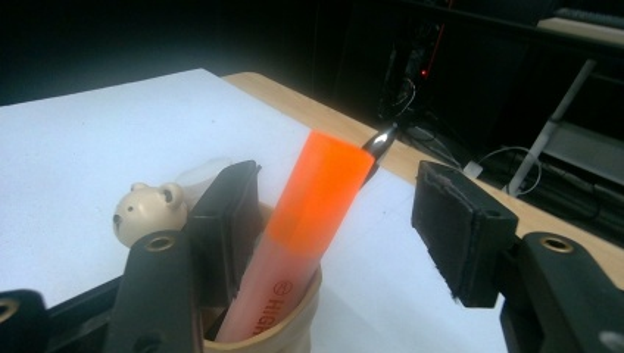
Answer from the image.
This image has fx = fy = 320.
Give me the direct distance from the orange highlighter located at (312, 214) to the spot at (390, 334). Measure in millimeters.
127 millimeters.
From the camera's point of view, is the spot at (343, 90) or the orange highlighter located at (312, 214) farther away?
The spot at (343, 90).
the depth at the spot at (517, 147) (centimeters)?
139.1 centimeters.
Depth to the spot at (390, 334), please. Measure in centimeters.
19.1 centimeters.
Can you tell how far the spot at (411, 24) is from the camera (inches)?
66.1 inches.
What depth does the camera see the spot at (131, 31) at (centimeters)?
89.1 centimeters.
